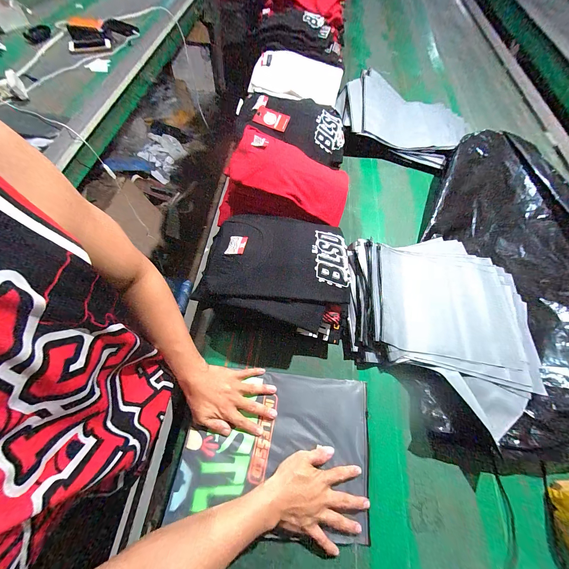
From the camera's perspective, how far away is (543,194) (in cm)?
79.3

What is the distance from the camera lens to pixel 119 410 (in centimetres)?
34.0

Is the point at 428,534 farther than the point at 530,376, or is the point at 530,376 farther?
the point at 530,376

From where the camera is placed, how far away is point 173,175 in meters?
1.97

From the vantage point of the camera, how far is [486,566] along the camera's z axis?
41.0 cm

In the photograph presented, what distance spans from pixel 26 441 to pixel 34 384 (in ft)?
0.17

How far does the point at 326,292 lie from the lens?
1.571ft

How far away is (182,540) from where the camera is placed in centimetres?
30.5

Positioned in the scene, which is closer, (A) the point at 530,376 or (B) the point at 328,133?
(A) the point at 530,376

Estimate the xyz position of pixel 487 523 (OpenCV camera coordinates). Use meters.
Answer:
(0.366, 0.432, 0.438)

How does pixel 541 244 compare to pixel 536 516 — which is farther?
pixel 541 244

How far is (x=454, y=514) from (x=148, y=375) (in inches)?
23.69

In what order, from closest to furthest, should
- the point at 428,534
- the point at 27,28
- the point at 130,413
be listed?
the point at 130,413, the point at 428,534, the point at 27,28

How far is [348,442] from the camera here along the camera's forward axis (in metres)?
0.46

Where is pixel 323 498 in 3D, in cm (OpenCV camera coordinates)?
(6.5, 35.7, 40.4)

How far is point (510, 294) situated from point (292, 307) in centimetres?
62.7

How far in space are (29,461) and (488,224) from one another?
1.08m

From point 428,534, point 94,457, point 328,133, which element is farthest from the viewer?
point 328,133

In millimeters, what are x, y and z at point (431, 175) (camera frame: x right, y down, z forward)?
(536, -396, 883)

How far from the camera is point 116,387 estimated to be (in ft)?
1.10

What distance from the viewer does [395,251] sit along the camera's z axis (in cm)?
65.5

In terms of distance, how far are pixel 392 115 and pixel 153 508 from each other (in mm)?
1484

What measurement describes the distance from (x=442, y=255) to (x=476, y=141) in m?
0.48
